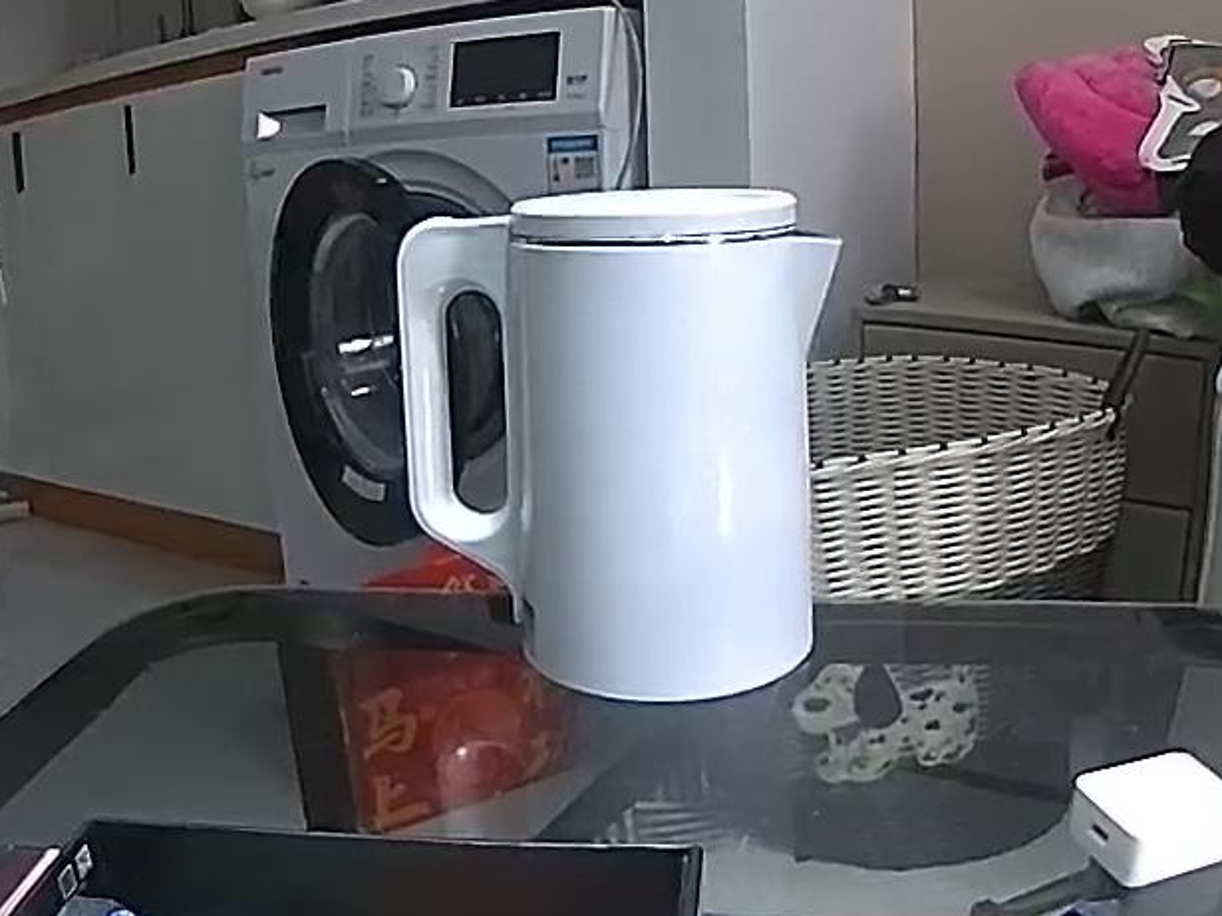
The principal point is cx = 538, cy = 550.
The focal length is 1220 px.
Give the white kettle's coordinates in the camera frame, in centimeters, with axes x right, y down, z forward. [2.1, -2.4, 54.1]
